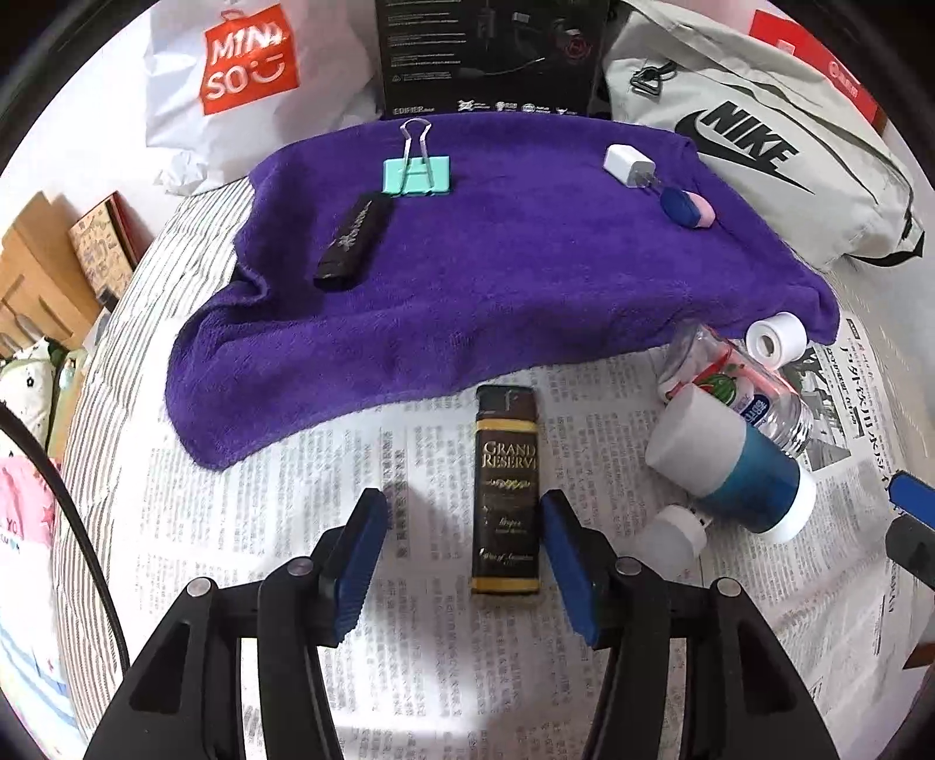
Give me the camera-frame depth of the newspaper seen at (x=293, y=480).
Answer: Roughly 12.6 centimeters
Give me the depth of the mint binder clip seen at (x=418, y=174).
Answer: Roughly 19.0 centimeters
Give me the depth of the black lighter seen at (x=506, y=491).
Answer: Roughly 11.7 centimeters
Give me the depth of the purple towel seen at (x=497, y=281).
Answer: Roughly 16.3 centimeters
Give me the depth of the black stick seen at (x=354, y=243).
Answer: Roughly 16.3 centimeters
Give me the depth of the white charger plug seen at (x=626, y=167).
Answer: Roughly 20.0 centimeters
